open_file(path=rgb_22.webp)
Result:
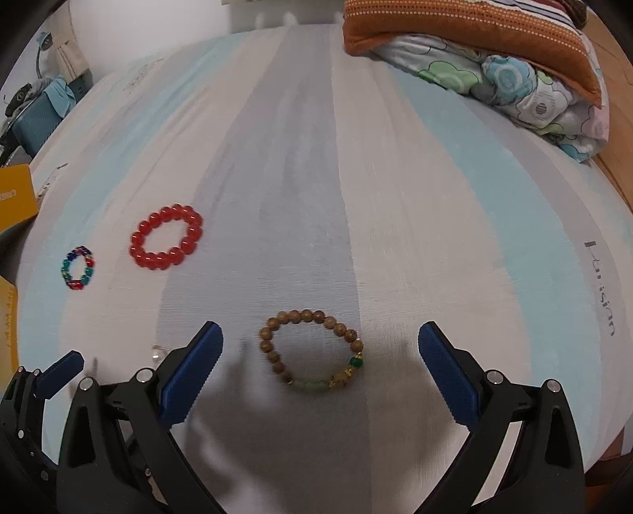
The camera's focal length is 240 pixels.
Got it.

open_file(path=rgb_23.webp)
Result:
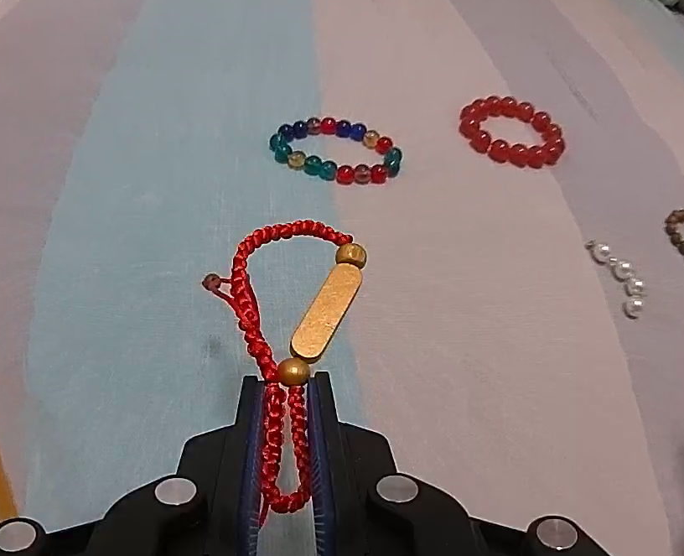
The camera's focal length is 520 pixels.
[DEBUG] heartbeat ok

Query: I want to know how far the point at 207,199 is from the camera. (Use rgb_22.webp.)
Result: 8.5 in
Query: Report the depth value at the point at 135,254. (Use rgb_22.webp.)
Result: 7.0 in
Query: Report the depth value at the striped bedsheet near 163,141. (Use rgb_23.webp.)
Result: 11.3 in
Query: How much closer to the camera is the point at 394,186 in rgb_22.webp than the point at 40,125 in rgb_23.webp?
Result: 2.3 in
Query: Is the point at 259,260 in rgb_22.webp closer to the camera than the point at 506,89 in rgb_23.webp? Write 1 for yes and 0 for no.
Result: 1
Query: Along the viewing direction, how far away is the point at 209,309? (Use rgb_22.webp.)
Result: 6.4 in
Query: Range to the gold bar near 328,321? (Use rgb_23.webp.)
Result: 5.2 in
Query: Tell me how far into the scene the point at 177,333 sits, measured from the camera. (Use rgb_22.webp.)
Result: 6.0 in
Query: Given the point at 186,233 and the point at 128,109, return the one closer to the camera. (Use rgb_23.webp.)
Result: The point at 186,233
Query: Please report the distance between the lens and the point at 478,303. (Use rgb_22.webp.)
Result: 6.6 in
